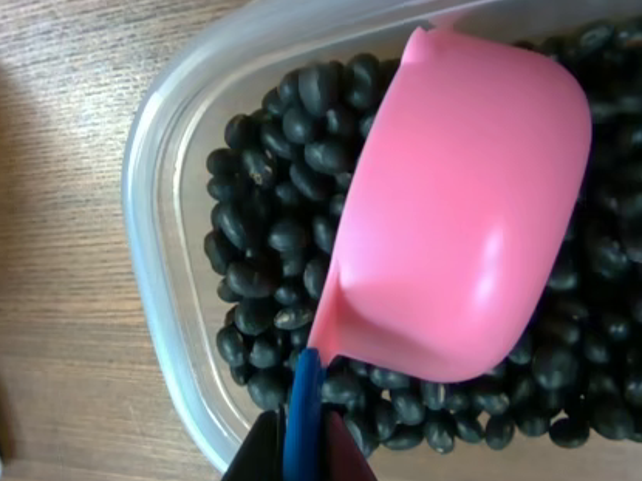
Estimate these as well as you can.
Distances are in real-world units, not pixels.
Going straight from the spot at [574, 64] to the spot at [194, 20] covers 12 cm.
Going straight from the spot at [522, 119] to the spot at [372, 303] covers 5 cm.
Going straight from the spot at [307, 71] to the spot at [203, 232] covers 4 cm.
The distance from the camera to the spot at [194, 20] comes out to 16 cm.
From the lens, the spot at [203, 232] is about 12 cm away.
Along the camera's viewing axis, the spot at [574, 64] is 11 cm out.
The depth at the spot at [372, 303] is 10 cm.
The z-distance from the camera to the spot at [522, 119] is 10 cm.
